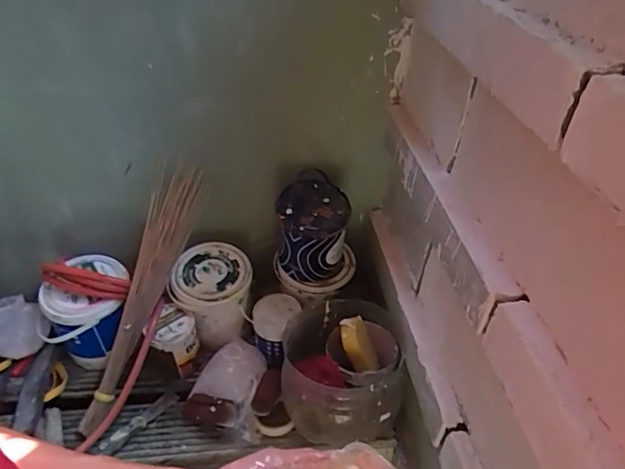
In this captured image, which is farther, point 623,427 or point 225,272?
point 225,272

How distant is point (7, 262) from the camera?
1064 mm

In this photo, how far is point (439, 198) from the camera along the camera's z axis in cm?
76.4

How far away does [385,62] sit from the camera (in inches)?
37.72

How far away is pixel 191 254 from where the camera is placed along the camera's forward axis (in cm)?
112.8

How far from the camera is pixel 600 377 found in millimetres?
486

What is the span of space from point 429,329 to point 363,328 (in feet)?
0.48

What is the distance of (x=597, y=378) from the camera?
48.8cm

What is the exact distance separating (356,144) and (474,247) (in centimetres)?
49.7

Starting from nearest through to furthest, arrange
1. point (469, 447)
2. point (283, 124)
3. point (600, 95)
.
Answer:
point (600, 95), point (469, 447), point (283, 124)

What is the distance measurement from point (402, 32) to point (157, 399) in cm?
90.8

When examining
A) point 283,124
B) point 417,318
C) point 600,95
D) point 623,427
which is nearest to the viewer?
point 600,95

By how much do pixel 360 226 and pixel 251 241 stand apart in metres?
0.29

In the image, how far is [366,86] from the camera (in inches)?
39.57

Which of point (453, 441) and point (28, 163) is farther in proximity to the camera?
point (28, 163)

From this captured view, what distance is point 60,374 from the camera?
1056 mm

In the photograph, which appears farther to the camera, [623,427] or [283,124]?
[283,124]

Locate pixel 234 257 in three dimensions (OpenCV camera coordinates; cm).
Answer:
(-17.5, 5.1, 110.7)

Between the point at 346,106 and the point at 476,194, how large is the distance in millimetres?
435

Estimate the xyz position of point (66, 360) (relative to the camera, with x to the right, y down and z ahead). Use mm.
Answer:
(-547, 279, 1091)

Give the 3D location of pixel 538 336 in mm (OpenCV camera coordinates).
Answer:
(253, 114, 552)

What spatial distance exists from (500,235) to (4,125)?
0.95 metres

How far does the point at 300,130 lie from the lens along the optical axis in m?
1.15
